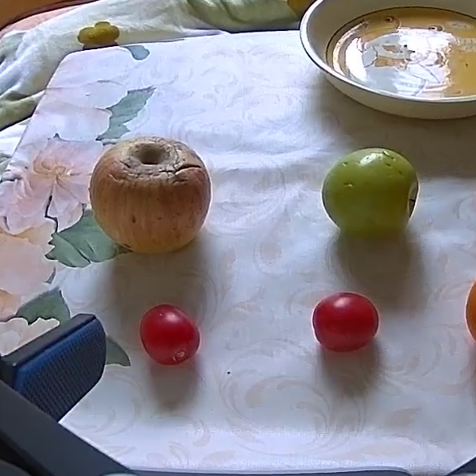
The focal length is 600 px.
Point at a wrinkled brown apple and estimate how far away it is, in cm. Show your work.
Location: (150, 194)
Edge pixels: (89, 195), (210, 195)
Span in the image = 210 - 89 = 121 px
Actual span ~ 6.9 cm
Depth = focal length * actual span / span in the image = 600 * 6.9 / 121 = 34.2 cm
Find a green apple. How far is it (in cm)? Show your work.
Location: (369, 191)
Edge pixels: (322, 186), (415, 200)
Span in the image = sqrt((415 - 322)**2 + (200 - 186)**2) = 94 px
Actual span ~ 5.3 cm
Depth = focal length * actual span / span in the image = 600 * 5.3 / 94 = 33.8 cm
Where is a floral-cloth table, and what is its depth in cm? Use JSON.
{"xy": [264, 122], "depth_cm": 43.3}
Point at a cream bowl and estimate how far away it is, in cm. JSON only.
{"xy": [423, 55], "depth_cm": 47.1}
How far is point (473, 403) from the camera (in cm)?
26.9
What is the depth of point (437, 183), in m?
0.38
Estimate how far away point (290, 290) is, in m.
0.33
